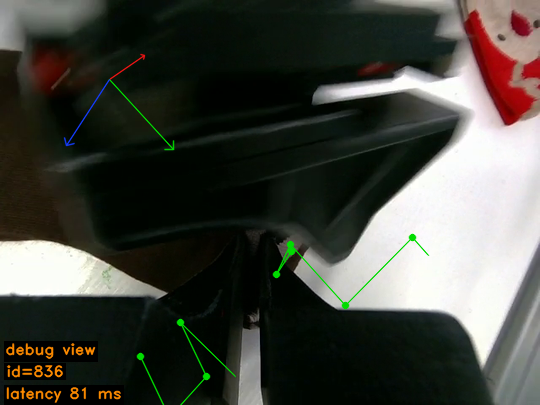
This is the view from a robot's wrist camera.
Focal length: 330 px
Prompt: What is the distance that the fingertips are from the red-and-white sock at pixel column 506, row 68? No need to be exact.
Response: 0.22 meters

